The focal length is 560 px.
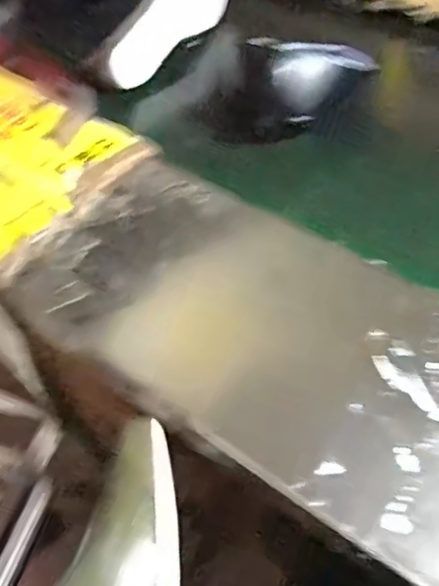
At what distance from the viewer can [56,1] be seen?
3.260 ft

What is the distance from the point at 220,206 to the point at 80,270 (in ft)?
0.504

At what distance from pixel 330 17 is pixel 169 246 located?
0.501 m

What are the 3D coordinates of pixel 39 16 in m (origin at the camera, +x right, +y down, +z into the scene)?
(-0.306, -0.478, 1.029)

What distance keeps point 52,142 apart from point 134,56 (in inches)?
7.71

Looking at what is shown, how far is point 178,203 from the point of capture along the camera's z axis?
58.2 cm

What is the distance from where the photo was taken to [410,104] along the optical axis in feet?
2.554

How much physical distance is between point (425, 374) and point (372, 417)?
0.056 meters

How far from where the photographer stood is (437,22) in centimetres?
77.4

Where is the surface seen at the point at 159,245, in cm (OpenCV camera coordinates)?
(-5.7, -4.6, 56.0)

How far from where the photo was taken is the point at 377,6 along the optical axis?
806 mm

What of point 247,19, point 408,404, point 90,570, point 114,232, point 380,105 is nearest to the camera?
point 90,570

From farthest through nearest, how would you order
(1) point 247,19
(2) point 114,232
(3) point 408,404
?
(1) point 247,19 → (2) point 114,232 → (3) point 408,404

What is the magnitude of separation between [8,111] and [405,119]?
1.716ft

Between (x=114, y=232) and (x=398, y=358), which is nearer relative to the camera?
(x=398, y=358)

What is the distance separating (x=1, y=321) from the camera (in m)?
0.566

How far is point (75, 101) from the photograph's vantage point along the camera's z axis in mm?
732

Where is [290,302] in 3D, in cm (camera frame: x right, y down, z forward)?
(10.3, 1.5, 79.4)

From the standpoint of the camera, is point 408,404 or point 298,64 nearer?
point 408,404

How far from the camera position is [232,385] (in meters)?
0.800

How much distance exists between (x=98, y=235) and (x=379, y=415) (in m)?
0.327

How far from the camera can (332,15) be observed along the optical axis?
2.721 ft
